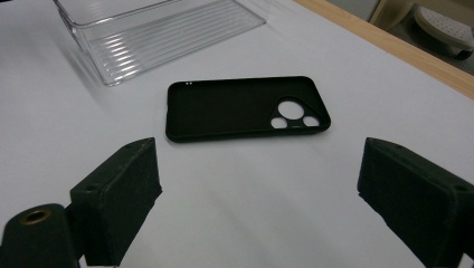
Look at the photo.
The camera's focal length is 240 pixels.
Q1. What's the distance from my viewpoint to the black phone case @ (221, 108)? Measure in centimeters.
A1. 26.2 centimeters

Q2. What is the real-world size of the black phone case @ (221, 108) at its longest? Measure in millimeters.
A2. 171 millimeters

